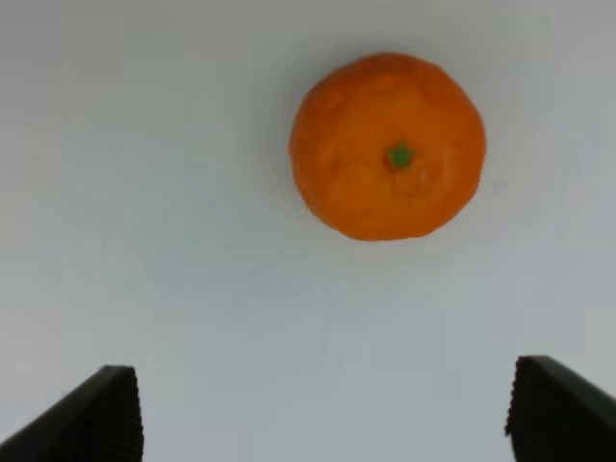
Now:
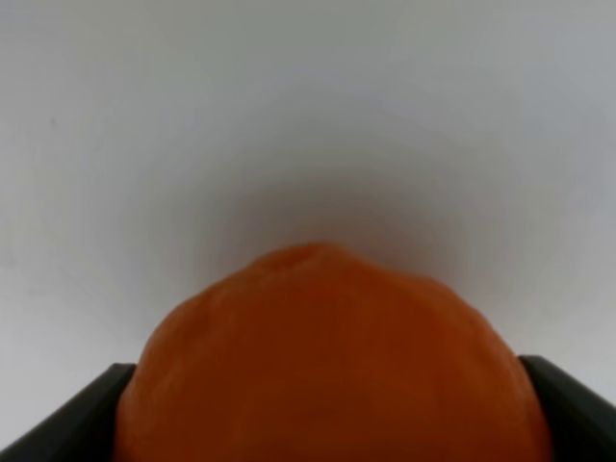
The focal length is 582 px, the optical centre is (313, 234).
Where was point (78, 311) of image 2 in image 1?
[248, 153]
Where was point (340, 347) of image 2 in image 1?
[400, 79]
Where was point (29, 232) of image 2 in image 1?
[222, 108]
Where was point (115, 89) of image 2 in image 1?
[265, 23]
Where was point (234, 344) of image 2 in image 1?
[353, 90]
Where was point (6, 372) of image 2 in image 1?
[209, 196]
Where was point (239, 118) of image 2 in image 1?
[328, 30]
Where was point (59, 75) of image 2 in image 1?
[238, 19]
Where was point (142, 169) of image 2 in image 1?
[280, 65]
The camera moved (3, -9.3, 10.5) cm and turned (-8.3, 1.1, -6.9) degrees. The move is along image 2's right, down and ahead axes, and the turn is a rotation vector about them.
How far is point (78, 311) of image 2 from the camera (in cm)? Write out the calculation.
In image 1: (248, 153)
Lens distortion: small
With the camera's turn undone = (248, 153) rotated by (8.3, -1.1, 6.9) degrees = (250, 56)
Disparity in y = 56 - 311 = -255 px
Pixels from centre = 56 - 234 = -178 px
Depth = (focal length · move down - pixels from centre · move ahead) / disparity = (582 · (-9.3) - (-178) · 10.5) / (-255) = (-5412.6 - (-1869)) / (-255) = -3543.6 / (-255) = 13.9 cm
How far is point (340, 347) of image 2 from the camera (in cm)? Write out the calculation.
In image 1: (400, 79)
Lens distortion: small
With the camera's turn undone = (400, 79) rotated by (8.3, -1.1, 6.9) degrees = (417, -3)
Disparity in y = -3 - 347 = -350 px
Pixels from centre = -3 - 234 = -237 px
Depth = (focal length · move down - pixels from centre · move ahead) / disparity = (582 · (-9.3) - (-237) · 10.5) / (-350) = (-5412.6 - (-2488.5)) / (-350) = -2924.1 / (-350) = 8.4 cm
